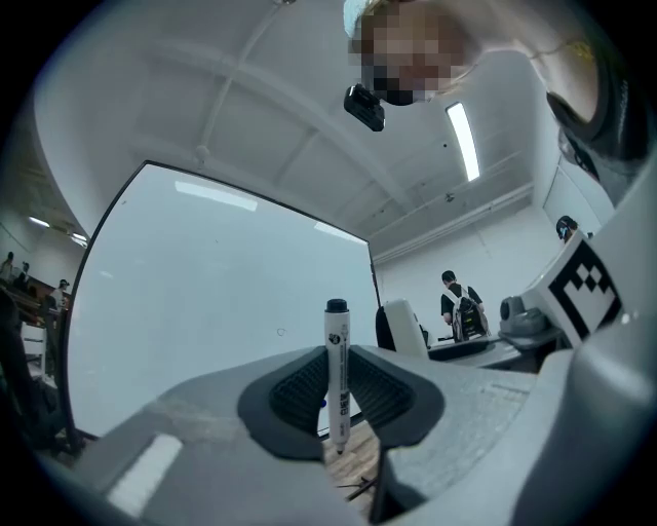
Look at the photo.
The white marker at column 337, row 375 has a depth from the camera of 0.1 meters.
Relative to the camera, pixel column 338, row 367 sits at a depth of 0.1 meters.
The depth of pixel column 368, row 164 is 2.0 meters.
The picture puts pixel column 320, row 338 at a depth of 0.6 meters.
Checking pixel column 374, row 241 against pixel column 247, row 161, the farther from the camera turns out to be pixel column 374, row 241.
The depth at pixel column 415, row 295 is 3.1 meters.
